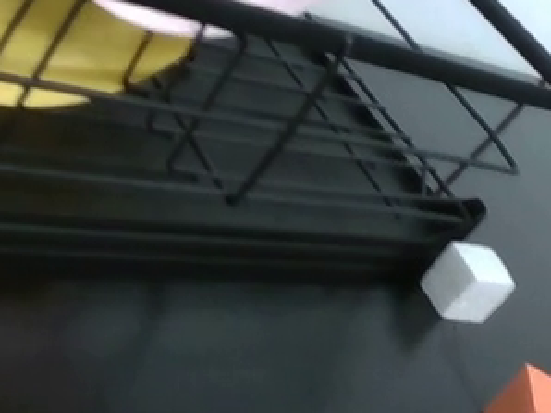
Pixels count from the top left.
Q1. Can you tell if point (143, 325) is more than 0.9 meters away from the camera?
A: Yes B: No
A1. B

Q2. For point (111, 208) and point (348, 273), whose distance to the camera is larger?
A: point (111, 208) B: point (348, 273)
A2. B

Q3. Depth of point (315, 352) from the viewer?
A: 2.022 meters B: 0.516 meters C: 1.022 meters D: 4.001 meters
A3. B

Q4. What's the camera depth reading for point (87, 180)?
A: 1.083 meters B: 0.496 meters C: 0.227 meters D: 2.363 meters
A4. B

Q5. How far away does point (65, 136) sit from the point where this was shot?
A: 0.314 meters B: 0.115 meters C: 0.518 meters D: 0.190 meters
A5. C

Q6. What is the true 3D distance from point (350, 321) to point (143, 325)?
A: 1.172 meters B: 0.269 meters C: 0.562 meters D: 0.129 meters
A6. D

